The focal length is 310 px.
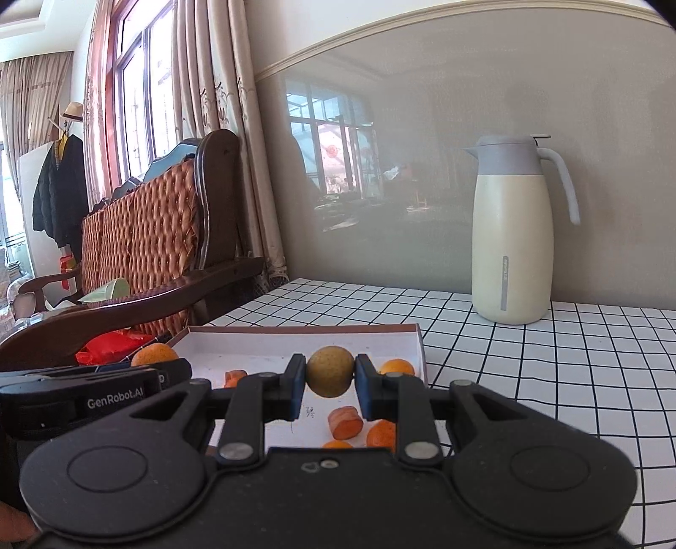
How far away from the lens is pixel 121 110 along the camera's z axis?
1485mm

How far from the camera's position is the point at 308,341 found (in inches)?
15.88

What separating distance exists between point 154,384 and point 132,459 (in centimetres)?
11.2

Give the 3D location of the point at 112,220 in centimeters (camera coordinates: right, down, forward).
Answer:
(-95.0, -29.1, 110.7)

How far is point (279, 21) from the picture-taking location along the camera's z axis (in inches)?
23.98

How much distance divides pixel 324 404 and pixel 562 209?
1.592 feet

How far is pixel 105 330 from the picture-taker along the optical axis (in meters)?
0.45

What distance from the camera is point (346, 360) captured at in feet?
0.45

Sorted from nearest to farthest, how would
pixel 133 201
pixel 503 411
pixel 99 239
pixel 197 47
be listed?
pixel 503 411
pixel 197 47
pixel 133 201
pixel 99 239

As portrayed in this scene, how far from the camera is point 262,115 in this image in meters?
0.72

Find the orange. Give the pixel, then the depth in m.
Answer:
(153,354), 0.196 m

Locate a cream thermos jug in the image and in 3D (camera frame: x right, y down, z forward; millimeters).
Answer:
(512, 232), at (244, -74, 373)

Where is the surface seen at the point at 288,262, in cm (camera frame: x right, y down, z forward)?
(-11.4, -6.7, 82.9)

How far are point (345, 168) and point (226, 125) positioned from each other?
0.36 metres

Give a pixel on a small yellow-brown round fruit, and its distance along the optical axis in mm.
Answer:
(329, 370), 132 mm

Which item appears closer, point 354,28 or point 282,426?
point 282,426

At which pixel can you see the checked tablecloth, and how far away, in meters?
[549,360], 0.313 meters

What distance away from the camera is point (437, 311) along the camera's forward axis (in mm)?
496

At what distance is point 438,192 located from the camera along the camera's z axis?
0.55 metres

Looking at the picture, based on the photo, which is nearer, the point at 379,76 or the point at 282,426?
the point at 282,426

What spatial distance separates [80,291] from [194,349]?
1843mm
